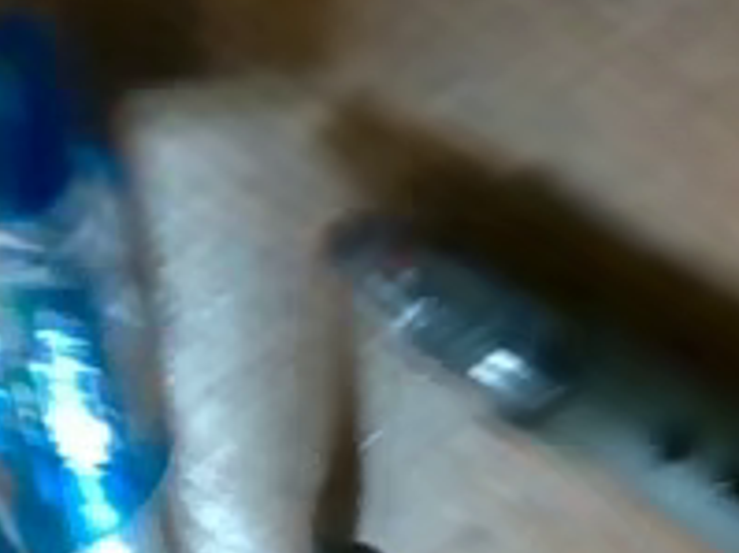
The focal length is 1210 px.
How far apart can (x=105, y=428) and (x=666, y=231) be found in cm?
4.2

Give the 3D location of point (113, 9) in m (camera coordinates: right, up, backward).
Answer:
(-0.015, 0.016, -0.069)

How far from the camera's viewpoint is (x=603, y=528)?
107mm

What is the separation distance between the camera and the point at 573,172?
85mm

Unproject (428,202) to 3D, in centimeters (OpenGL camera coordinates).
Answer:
(0.4, 0.5, -8.3)

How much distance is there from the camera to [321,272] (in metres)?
0.09

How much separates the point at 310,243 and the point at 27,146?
21 millimetres

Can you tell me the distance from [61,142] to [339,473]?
0.04 metres

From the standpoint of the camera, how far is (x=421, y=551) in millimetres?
104

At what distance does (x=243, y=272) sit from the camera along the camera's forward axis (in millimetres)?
83

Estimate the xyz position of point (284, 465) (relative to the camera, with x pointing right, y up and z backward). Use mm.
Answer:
(-7, -14, -95)

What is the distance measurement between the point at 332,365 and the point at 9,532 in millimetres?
27

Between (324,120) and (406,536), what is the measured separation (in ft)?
0.13

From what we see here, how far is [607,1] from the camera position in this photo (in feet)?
0.25

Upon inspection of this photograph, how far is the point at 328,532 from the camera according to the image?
3.95 inches

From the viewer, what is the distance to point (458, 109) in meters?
0.08

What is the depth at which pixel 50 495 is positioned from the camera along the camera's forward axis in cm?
8.7
